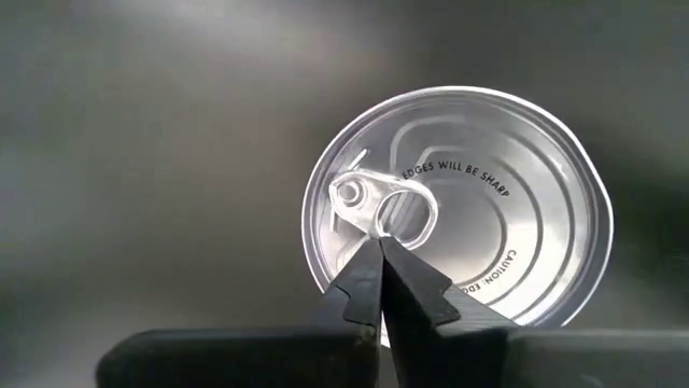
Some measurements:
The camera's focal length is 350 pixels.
depth margin point (241, 59) over point (638, 123):
2.2 centimetres
depth excess of point (86, 185) over the silver lid near (474, 205):
3.9 centimetres
dist point (86, 185) to the silver lid near (474, 205):
18.1 centimetres
distance camera to point (50, 96):
15.9 centimetres
est. distance point (638, 123) to point (9, 188):
28.4 centimetres
farther target (point (9, 188), point (339, 54)):
point (9, 188)
